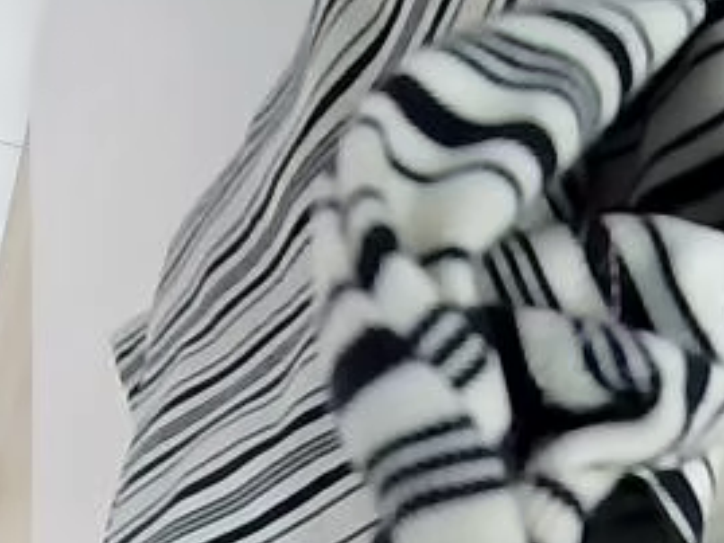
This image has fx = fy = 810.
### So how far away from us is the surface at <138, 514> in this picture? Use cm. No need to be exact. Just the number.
22

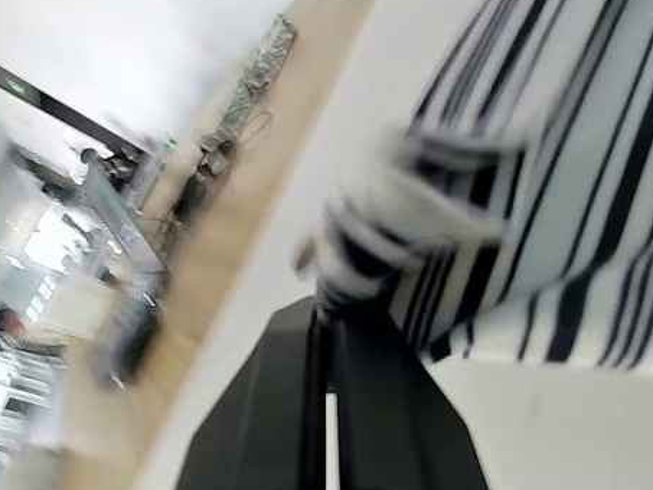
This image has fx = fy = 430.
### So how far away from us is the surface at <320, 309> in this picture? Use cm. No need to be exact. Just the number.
8

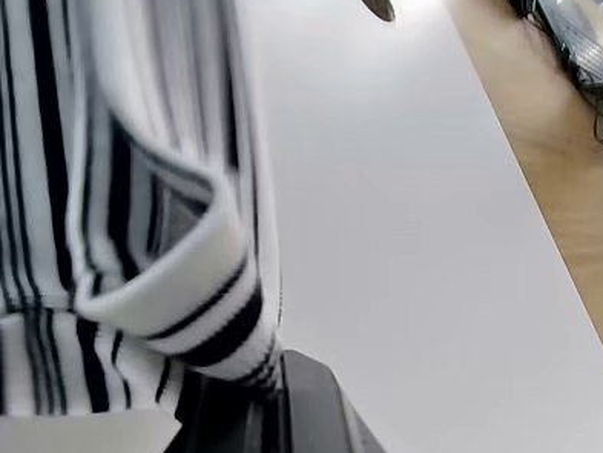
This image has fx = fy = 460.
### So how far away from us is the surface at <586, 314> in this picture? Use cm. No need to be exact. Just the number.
34

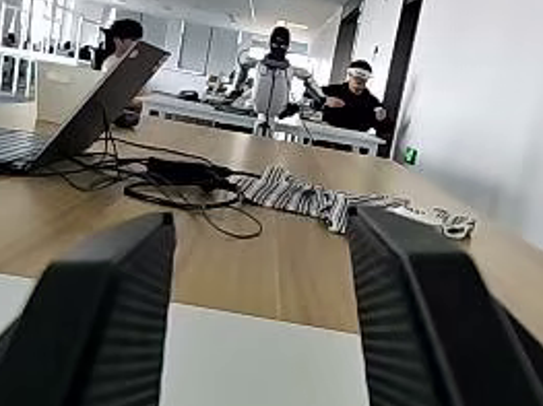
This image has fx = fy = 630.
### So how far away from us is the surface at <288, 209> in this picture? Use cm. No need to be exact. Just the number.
79

